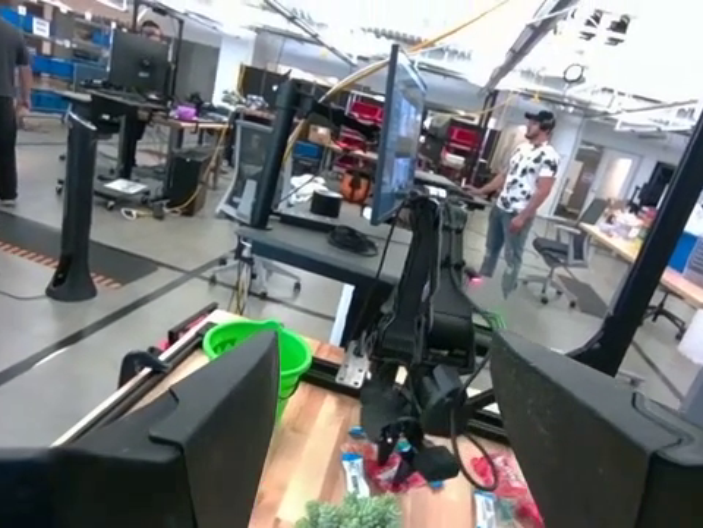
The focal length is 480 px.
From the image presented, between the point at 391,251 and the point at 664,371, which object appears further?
the point at 664,371

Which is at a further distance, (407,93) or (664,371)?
(664,371)

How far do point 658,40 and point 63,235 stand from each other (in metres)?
5.034

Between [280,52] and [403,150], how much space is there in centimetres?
399.9

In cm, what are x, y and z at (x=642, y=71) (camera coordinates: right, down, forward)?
(270.9, -179.5, 444.1)

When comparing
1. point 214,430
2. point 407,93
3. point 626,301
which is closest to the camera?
point 214,430

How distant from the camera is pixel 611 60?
4505 millimetres

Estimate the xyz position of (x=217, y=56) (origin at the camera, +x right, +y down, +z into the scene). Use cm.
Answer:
(-141.4, -218.2, 497.1)

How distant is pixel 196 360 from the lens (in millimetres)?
892

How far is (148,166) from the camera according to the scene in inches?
199.30

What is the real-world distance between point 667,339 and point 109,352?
4.845 m

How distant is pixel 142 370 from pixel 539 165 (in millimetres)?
3514

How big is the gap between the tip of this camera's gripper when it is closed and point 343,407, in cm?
79.7

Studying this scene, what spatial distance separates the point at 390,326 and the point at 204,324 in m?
0.403

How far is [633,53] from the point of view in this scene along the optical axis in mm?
4419

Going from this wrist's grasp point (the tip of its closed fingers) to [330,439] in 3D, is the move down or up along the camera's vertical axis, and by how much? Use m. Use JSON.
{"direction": "down", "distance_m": 0.267}

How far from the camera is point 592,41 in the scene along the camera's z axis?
177.45 inches

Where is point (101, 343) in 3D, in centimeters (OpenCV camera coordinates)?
(-125.4, 40.1, 234.4)

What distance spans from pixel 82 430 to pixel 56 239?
3.243 m

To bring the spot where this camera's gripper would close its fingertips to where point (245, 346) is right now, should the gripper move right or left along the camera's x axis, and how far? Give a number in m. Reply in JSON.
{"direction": "left", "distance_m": 0.030}

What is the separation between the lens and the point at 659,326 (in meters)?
4.946

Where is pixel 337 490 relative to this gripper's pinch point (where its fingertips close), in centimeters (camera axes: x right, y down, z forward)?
(-2.9, 30.4, 56.4)

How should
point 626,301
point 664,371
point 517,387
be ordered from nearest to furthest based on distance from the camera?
point 517,387, point 626,301, point 664,371

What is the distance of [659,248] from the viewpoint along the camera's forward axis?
75.3cm

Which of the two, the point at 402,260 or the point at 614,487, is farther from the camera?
the point at 402,260

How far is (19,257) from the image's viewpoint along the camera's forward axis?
9.755ft

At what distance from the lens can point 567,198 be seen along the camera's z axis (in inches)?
192.04
